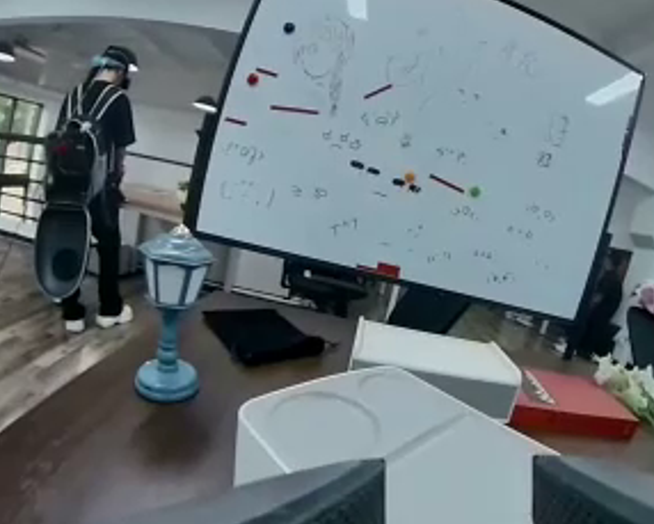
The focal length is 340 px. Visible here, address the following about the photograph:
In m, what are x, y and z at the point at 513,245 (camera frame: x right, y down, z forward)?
(0.522, -0.053, 0.882)

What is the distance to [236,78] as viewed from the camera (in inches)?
36.33

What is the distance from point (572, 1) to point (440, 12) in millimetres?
2892

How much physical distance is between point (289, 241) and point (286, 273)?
1.39 m

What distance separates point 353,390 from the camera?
1.058ft

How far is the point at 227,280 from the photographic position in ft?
9.70

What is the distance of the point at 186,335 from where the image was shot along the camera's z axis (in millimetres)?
579

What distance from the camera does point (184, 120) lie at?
350.4 cm

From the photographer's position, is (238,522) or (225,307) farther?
(225,307)

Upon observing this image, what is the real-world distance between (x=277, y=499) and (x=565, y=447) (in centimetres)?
48.7

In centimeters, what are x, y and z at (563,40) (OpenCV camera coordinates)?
(63.9, -69.3, 76.7)

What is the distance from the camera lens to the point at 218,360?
518 millimetres

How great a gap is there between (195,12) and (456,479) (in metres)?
3.64

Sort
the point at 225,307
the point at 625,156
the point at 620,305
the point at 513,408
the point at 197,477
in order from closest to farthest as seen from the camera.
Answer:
the point at 197,477 → the point at 513,408 → the point at 225,307 → the point at 625,156 → the point at 620,305

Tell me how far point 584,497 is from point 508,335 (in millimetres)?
3959

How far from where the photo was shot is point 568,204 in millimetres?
839

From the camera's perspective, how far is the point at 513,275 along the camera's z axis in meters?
0.89

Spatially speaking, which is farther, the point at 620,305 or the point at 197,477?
the point at 620,305

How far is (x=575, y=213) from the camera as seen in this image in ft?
2.75

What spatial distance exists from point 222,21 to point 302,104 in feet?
8.44

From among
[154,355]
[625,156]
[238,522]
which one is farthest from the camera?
[625,156]

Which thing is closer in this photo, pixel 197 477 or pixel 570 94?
pixel 197 477

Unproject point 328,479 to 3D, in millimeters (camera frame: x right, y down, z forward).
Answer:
(-3, 63, 93)
